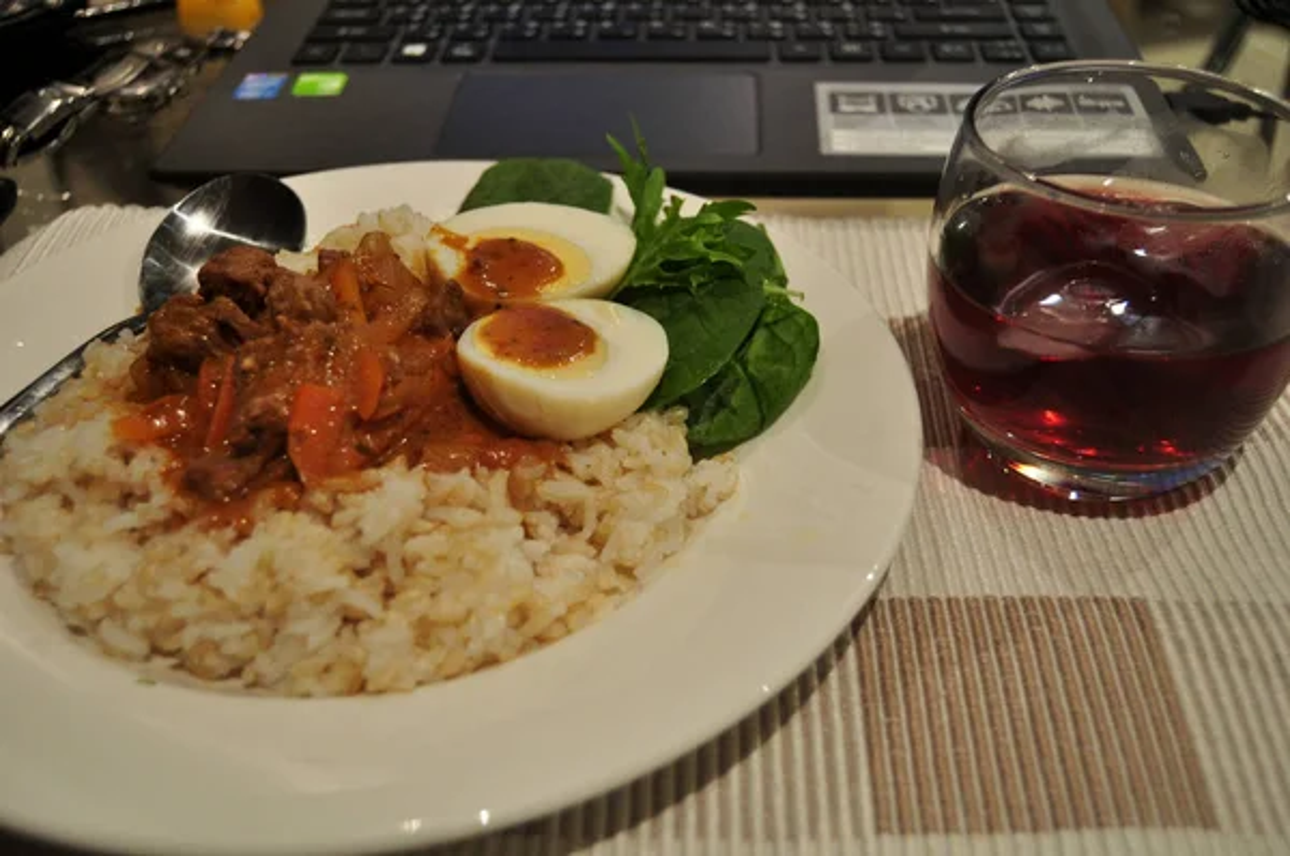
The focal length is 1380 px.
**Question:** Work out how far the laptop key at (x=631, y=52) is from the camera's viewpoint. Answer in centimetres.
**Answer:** Around 52.4 cm.

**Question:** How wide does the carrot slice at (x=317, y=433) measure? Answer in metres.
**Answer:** Around 0.012 m.

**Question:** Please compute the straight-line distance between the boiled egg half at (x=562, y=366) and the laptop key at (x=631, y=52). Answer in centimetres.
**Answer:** Around 24.3 cm.

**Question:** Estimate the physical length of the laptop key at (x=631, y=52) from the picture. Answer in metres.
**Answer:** Around 0.104 m.

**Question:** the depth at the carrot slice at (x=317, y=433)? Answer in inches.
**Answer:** Around 11.9 in.

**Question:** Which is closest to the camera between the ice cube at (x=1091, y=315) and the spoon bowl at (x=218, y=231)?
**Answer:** The ice cube.

